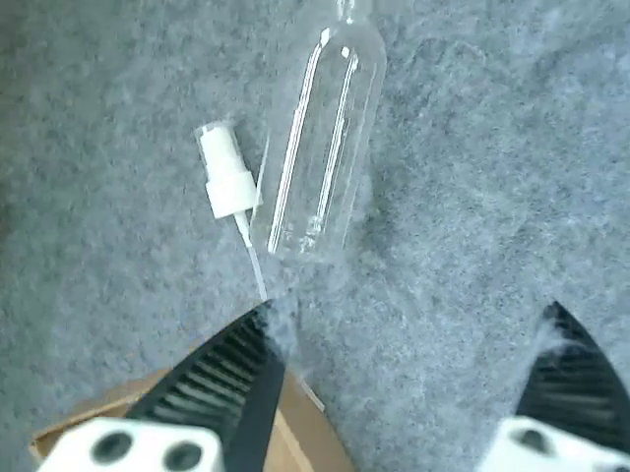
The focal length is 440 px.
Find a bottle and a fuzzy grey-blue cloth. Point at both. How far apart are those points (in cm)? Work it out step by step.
Bottle: at (329, 88), depth ≈ 19.4 cm
Fuzzy grey-blue cloth: at (493, 213), depth ≈ 19.1 cm
Offset in the image plane ≈ 8.9 cm
Depth offset = 19.4 − 19.1 = 0.3 cm
Distance = √(offset in the image plane² + depth offset²) = √(8.9² + 0.3²) = 8.9 cm
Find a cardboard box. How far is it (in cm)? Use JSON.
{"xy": [305, 444], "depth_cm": 20.4}
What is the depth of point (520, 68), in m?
0.175
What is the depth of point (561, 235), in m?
0.187
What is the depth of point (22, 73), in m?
0.230
